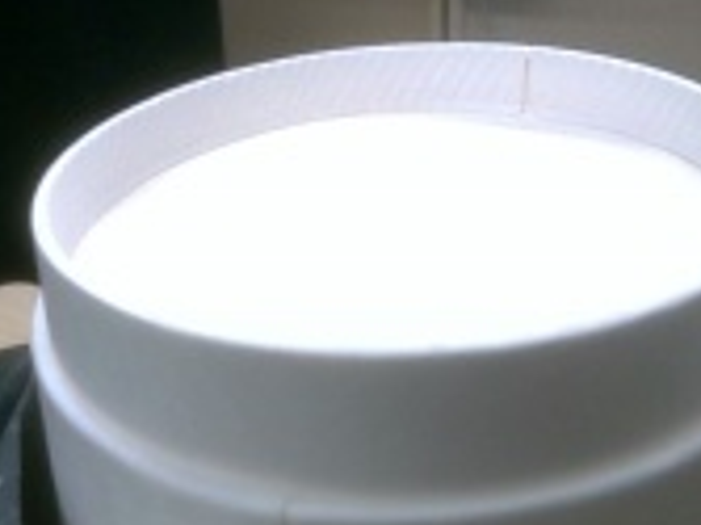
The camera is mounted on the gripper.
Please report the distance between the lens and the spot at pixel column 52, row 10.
115.3 centimeters
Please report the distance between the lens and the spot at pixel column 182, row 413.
6.0 centimeters
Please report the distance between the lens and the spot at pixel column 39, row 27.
113.8 centimeters
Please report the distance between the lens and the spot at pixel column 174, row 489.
6.1 centimeters
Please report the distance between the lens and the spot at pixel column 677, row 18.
154.0 centimeters
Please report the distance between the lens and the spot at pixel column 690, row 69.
157.1 centimeters
